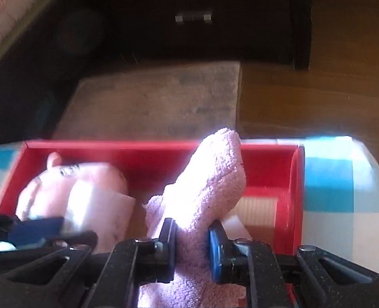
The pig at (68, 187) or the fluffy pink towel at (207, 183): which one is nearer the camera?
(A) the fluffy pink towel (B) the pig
A
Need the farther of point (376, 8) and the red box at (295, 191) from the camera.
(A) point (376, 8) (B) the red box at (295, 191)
A
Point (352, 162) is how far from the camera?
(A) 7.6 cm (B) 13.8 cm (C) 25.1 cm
C
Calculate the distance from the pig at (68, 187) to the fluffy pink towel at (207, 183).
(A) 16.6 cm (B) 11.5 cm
A
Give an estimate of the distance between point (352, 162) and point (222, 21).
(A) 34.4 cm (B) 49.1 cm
B
